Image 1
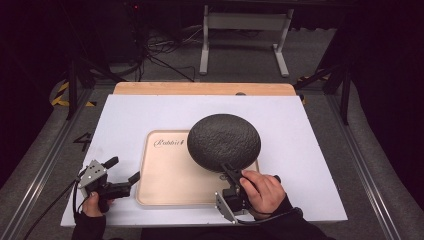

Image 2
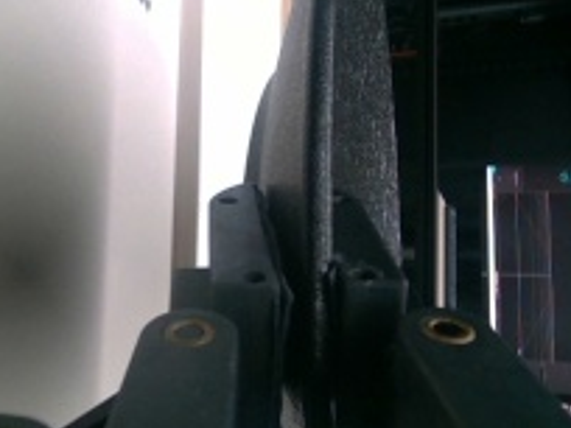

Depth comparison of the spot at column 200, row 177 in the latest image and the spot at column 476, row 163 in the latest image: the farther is the spot at column 476, row 163 in the latest image.
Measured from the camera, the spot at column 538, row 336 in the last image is 1.62m away.
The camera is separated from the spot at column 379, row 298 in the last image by 0.08m.
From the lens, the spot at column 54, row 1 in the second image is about 0.22m away.
